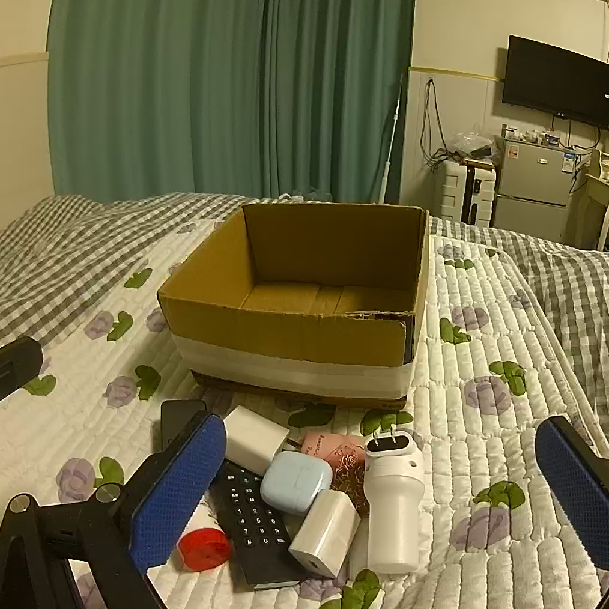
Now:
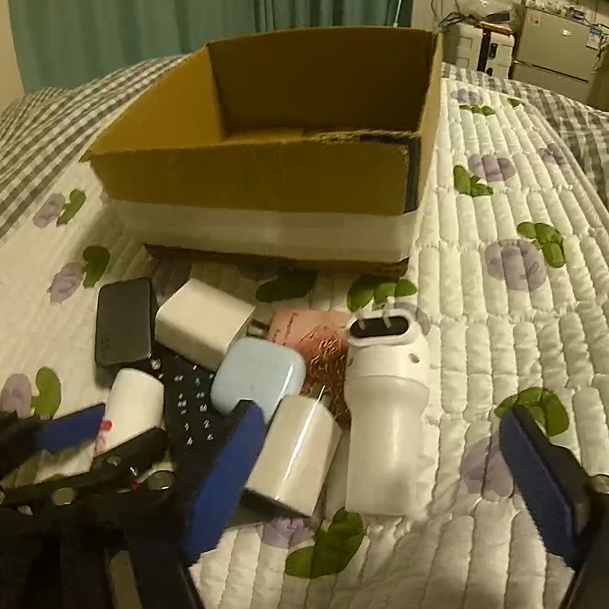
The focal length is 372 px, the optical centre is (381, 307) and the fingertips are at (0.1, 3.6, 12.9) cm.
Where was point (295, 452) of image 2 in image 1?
[327, 529]
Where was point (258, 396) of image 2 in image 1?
[301, 491]
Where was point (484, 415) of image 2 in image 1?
[466, 503]
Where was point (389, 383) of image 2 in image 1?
[396, 480]
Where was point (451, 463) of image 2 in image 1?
[443, 536]
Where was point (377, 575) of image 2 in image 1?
out of view
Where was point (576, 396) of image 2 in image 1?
[531, 482]
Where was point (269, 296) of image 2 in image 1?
[299, 423]
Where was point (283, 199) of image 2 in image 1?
[317, 354]
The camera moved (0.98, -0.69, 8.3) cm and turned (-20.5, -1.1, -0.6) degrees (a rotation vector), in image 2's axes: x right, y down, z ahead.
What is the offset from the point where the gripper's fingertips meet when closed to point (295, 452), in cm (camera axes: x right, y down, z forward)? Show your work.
In image 1: (327, 529)
Lens distortion: too large to triangulate
Estimated depth ≈ 15.2 cm
Right of the camera ≈ -3.8 cm
Down from the camera ≈ 6.4 cm
From the fingertips = (right, down, depth) - fingertips = (-3.8, 6.4, 15.2) - (0.1, 3.6, 12.9) = (-3.9, 2.8, 2.3) cm
Would closing now pinch that exact spot? no
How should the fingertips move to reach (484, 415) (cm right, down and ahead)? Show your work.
In image 1: (466, 503)
Lens distortion: too large to triangulate
Estimated depth ≈ 18.6 cm
Right of the camera ≈ 5.5 cm
Down from the camera ≈ 5.7 cm
From the fingertips = (right, down, depth) - fingertips = (5.5, 5.7, 18.6) - (0.1, 3.6, 12.9) = (5.4, 2.1, 5.7) cm
Would closing now pinch that exact spot? no
